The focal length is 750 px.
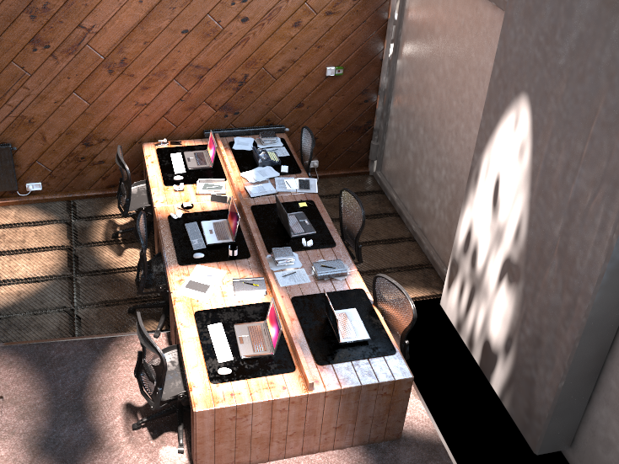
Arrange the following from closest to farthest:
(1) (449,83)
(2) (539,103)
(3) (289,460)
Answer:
(2) (539,103), (3) (289,460), (1) (449,83)

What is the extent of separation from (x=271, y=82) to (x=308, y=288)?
10.2 feet

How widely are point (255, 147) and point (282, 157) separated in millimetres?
373

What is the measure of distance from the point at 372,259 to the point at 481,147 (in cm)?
229

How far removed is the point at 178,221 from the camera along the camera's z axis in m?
7.44

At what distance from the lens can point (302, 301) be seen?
659cm

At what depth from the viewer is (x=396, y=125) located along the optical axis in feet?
29.8

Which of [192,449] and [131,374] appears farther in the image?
[131,374]

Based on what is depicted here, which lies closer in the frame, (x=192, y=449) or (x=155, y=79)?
(x=192, y=449)

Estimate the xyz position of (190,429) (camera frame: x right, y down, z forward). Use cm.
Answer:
(-100, 165, 627)

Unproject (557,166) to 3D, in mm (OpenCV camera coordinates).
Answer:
(1792, -478, 5475)

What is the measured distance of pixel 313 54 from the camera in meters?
8.74

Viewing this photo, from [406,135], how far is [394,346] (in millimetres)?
3401

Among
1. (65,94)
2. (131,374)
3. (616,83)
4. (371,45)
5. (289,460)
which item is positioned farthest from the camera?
(371,45)

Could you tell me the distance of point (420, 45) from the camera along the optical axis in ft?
27.0

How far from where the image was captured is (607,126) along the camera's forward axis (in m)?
4.89

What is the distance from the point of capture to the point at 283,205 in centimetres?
780

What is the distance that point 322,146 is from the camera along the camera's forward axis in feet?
31.3

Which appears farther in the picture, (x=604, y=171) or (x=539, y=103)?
(x=539, y=103)

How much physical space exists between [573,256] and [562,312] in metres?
0.47

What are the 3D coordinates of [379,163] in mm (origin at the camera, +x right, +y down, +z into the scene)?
(911, -888, 9714)

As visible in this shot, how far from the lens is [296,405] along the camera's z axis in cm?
577

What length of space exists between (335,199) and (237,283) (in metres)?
3.02
